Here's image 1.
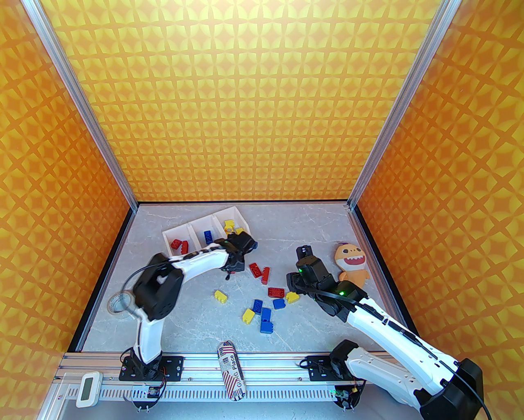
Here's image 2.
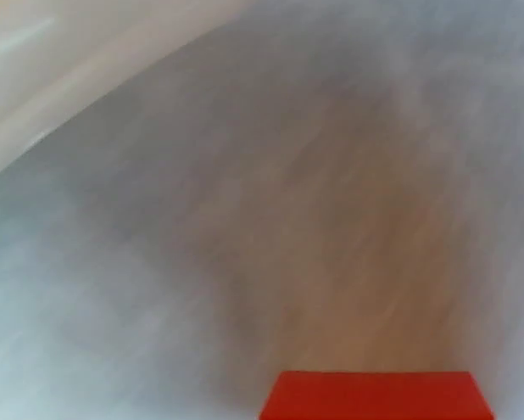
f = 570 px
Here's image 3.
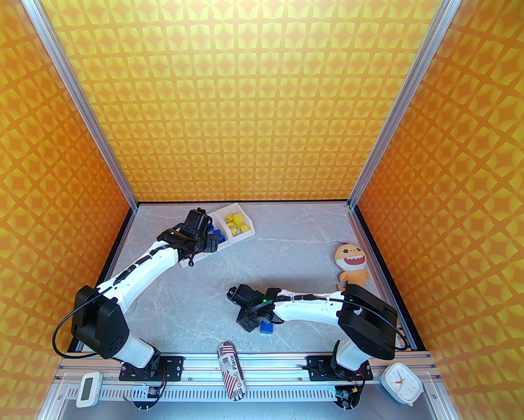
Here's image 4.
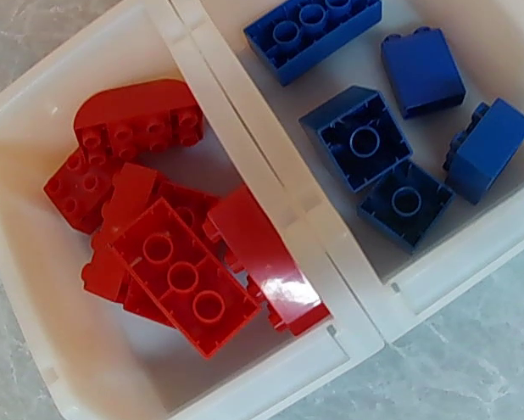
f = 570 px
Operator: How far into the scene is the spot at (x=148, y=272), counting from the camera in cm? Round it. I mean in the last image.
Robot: 24 cm or so.
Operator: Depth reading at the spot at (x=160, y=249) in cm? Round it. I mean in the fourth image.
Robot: I'd say 24 cm.
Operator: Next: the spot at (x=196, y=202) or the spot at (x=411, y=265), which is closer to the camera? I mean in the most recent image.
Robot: The spot at (x=411, y=265) is closer to the camera.
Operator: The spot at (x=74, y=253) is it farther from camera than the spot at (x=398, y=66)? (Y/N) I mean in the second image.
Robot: Y
